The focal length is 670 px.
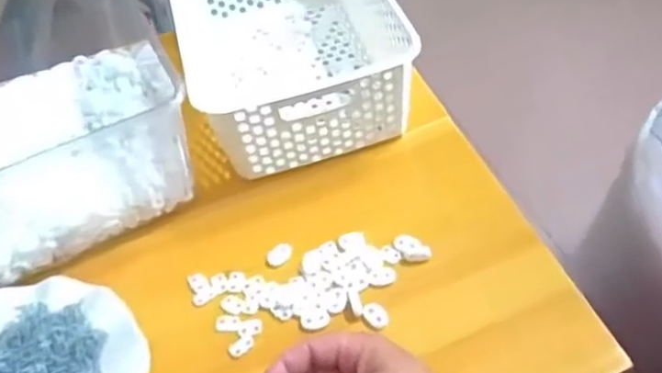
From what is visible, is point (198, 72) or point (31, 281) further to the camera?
point (198, 72)

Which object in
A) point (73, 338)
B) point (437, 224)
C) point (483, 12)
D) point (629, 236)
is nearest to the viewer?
point (73, 338)

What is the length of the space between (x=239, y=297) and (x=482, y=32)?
172.6cm

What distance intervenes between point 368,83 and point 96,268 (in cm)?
29.2

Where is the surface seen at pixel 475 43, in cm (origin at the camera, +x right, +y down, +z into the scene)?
(47.3, -46.8, 212.5)

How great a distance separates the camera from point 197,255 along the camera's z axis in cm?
63.3

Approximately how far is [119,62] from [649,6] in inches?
51.95

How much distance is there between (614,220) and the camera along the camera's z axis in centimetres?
91.6

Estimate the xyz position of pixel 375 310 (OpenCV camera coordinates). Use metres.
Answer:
(0.037, 0.100, 0.544)

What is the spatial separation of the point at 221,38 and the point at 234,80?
7.3 cm

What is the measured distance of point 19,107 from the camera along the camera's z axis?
728 mm

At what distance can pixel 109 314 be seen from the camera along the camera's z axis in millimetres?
564

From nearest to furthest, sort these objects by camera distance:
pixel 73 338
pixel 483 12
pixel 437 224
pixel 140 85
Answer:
pixel 73 338 → pixel 437 224 → pixel 140 85 → pixel 483 12

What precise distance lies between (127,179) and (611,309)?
0.723m

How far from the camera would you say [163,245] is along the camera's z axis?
63.4 cm

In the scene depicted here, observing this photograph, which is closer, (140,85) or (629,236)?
(140,85)

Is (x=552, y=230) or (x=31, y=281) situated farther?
(x=552, y=230)

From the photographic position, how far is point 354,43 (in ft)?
2.541

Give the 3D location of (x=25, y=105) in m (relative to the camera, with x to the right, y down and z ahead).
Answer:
(-0.319, -0.087, 0.728)

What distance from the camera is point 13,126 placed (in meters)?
0.717

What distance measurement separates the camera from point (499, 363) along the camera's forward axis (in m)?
0.574

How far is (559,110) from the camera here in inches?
76.09

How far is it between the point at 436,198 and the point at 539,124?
151.3 centimetres
